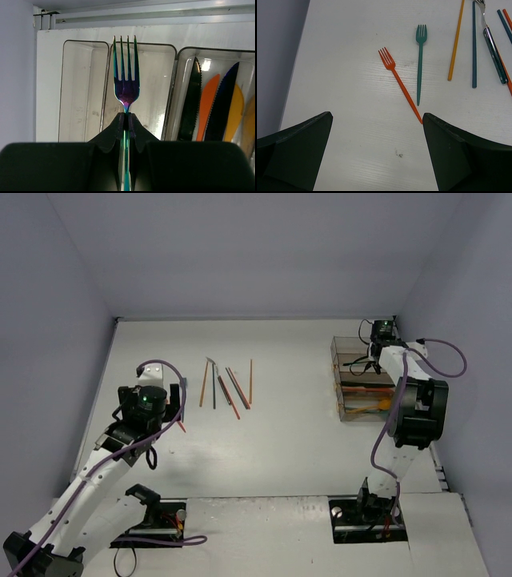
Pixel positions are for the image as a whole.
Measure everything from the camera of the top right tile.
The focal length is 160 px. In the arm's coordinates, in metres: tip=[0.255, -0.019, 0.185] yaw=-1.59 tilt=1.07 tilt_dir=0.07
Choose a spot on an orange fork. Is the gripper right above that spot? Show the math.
Orange fork: pixel (402, 86)
Where the gripper would land: (393, 121)
Error right in the picture ≈ 0.020 m
Error up in the picture ≈ 0.071 m
Picture right, in the arm's axes = (cos(yaw), sin(yaw)) = (cos(-1.59), sin(-1.59)) = (-0.019, -1.000)
Picture up, in the arm's axes = (-sin(yaw), cos(yaw)) = (1.000, -0.019)
Move = error right * picture right + error up * picture up = 0.020 * (-0.019, -1.000) + 0.071 * (1.000, -0.019) = (0.071, -0.021) m
Goal = tip + move = (0.255, -0.019) + (0.071, -0.021) = (0.326, -0.040) m
Length of the move = sqrt(0.071^2 + (-0.021)^2) = 0.074 m
Lined up (within 0.02 m)? 0.074 >= 0.02, so no
